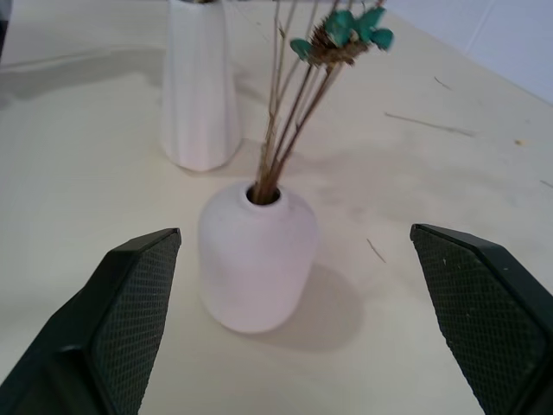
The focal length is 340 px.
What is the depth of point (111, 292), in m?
0.064
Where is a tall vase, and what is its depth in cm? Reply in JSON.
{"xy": [200, 130], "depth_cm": 30.1}
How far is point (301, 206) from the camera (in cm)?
19.8
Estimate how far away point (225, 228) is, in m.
0.179
